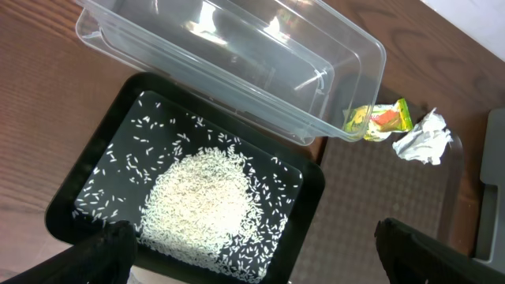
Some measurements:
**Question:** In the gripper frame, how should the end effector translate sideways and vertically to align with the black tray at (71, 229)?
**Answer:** 190 mm left, then 126 mm down.

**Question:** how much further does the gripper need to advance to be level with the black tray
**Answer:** 126 mm.

